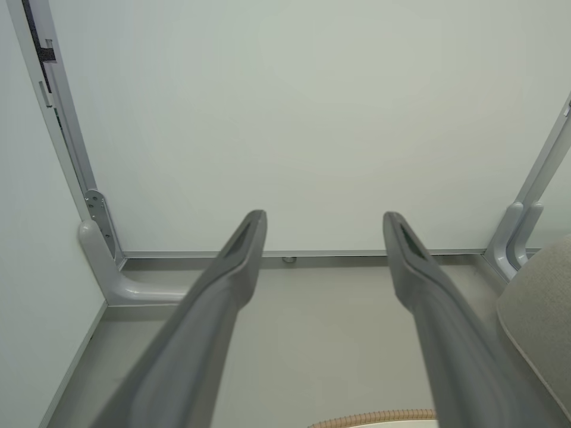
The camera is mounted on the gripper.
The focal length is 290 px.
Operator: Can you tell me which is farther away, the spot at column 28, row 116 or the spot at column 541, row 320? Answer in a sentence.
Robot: It's the spot at column 541, row 320.
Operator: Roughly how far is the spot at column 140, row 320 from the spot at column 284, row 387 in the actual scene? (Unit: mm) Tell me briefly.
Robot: About 335 millimetres apart.
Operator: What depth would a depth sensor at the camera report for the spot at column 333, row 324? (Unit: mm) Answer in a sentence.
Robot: I'd say 647 millimetres.
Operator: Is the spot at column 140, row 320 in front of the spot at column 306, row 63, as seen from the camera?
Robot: No
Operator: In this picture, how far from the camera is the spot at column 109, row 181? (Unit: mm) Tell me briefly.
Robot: Depth: 587 millimetres.
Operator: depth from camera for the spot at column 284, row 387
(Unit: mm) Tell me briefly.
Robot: 538 millimetres, roughly.
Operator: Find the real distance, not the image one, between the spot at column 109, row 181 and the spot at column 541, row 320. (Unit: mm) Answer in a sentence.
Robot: That's roughly 819 millimetres.
